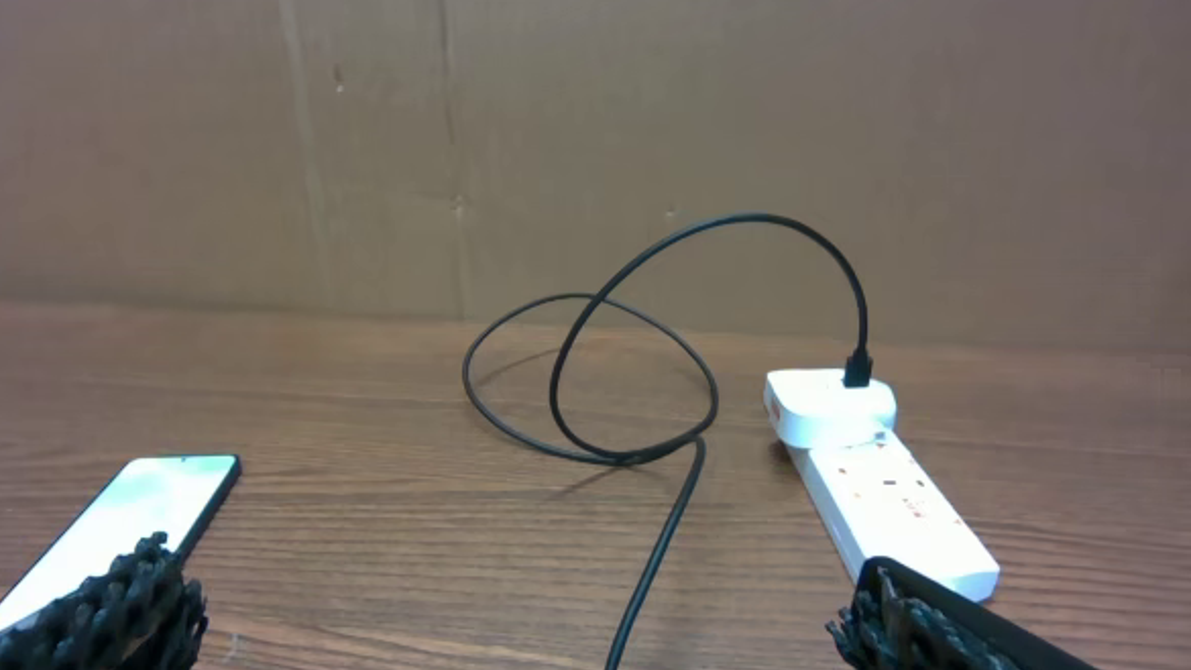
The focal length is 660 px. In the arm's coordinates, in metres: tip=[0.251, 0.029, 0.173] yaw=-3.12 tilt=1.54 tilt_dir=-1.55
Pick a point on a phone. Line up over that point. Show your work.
Phone: pixel (165, 491)
Where the gripper would land: below the picture
Offset right in the picture ≈ -0.229 m
Offset up in the picture ≈ 0.249 m
Picture right, in the arm's axes = (cos(yaw), sin(yaw)) = (cos(-3.12), sin(-3.12)) = (-1.000, -0.022)
Picture up, in the arm's axes = (-sin(yaw), cos(yaw)) = (0.022, -1.000)
Move = offset right * picture right + offset up * picture up = -0.229 * (-1.000, -0.022) + 0.249 * (0.022, -1.000) = (0.234, -0.244) m
Goal = tip + move = (0.251, 0.029) + (0.234, -0.244) = (0.485, -0.215) m
Distance to move = sqrt(0.234^2 + (-0.244)^2) = 0.338 m
Already lined up (within 0.02 m)? 0.338 >= 0.02, so no
